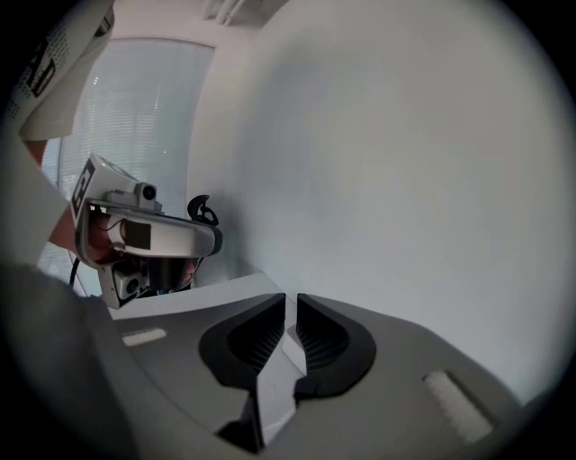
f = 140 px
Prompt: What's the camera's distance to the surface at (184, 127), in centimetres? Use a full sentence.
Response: The z-distance from the camera to the surface at (184, 127) is 72.7 centimetres.

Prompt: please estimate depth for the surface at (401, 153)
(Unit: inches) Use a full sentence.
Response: The z-distance from the camera to the surface at (401, 153) is 6.7 inches.

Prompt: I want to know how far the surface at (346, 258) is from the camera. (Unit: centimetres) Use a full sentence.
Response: Looking through the camera, the surface at (346, 258) is about 27.4 centimetres away.

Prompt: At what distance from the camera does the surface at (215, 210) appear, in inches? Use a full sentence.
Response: The range from the camera to the surface at (215, 210) is 41.6 inches.

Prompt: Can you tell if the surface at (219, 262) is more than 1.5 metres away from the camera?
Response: No.

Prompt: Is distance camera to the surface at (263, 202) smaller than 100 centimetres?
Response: Yes.

